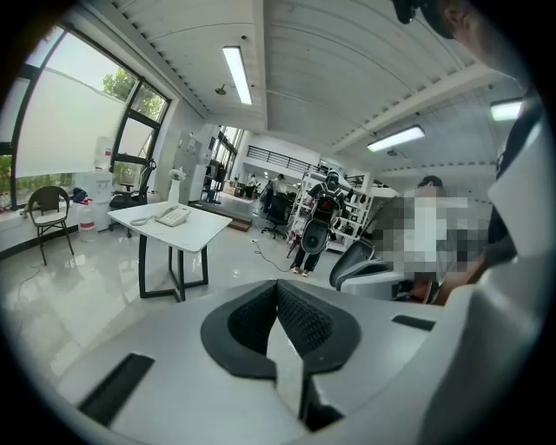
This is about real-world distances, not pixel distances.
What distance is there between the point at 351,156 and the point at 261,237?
3.51 metres

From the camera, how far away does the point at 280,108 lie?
7.465 ft

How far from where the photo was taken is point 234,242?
8.052 ft

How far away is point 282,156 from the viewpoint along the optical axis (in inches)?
189.29

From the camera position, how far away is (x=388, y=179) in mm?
3449

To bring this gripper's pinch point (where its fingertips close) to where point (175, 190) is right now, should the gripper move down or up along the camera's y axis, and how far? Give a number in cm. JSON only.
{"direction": "up", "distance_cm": 30.5}

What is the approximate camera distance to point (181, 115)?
2.15 m

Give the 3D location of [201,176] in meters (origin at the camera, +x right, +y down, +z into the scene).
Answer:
(-2.212, -1.226, 3.430)

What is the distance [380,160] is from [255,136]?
4.43m

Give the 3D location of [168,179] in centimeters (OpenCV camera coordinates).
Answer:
(-222.8, -81.2, 219.9)

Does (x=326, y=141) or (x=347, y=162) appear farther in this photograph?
(x=347, y=162)

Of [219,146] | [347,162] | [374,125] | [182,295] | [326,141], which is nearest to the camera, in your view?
[182,295]

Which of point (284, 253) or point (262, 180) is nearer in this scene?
point (284, 253)

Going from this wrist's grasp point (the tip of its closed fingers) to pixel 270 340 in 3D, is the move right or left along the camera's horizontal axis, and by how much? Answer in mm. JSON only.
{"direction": "left", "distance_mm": 61}

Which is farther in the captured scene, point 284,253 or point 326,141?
point 326,141

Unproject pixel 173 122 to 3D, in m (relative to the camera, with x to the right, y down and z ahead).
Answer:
(-2.284, -2.119, 2.044)

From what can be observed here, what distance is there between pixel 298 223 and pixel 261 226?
1539 millimetres

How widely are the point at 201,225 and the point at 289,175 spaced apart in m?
4.58

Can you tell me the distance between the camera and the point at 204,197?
439.1 centimetres

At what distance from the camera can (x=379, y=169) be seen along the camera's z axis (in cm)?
345.3

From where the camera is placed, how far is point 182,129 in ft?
7.93

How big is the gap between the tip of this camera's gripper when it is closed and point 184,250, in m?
0.61

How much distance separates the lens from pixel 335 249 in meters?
3.66

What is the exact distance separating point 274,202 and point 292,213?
22.34 inches

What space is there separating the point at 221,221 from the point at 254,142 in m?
4.74

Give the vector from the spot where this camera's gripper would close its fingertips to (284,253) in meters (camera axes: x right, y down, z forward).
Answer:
(0.153, 0.666, 2.544)

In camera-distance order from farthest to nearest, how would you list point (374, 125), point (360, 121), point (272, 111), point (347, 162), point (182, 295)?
point (347, 162) → point (272, 111) → point (360, 121) → point (374, 125) → point (182, 295)
